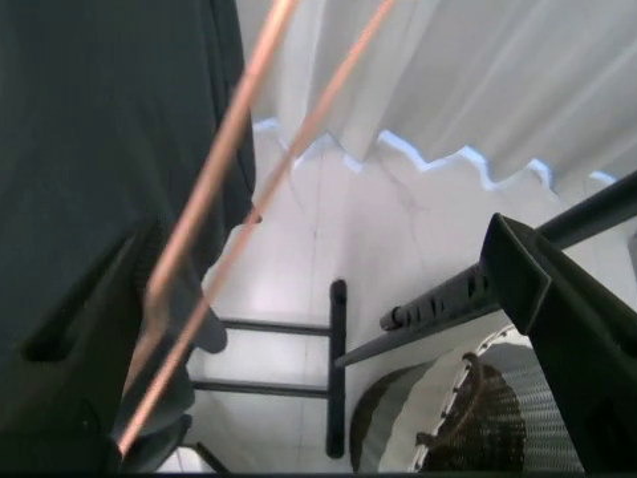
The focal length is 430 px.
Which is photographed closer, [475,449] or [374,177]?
[475,449]

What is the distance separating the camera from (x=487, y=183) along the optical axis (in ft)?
4.292

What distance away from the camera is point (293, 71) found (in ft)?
3.255

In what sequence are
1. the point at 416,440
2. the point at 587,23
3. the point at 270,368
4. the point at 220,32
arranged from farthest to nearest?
1. the point at 270,368
2. the point at 587,23
3. the point at 416,440
4. the point at 220,32

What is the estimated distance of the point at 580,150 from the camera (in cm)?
121.1

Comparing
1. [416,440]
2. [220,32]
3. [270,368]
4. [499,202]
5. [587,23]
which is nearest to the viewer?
[220,32]

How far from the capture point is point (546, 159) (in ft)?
4.243

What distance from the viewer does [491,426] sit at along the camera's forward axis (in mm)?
947

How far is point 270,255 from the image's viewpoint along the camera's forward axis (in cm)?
112.0

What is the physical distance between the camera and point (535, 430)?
2.868ft

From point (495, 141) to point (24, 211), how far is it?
1226mm

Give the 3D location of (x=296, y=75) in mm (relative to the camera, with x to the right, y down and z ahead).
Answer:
(-53, -382, 993)

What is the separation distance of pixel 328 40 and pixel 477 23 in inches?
11.48

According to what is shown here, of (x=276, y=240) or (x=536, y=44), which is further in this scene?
(x=276, y=240)

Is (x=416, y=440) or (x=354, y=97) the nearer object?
(x=416, y=440)

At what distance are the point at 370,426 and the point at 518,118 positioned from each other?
824 mm

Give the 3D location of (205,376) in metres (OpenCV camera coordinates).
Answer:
(-0.266, 0.320, 0.979)

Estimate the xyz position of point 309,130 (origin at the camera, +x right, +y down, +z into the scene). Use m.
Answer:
(-0.025, -0.286, 1.131)

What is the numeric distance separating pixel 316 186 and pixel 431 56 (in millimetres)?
442

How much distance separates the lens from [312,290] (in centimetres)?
110.8

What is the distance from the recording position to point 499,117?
1120 mm

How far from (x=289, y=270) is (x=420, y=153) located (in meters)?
0.527

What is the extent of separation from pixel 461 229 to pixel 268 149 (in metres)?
0.595
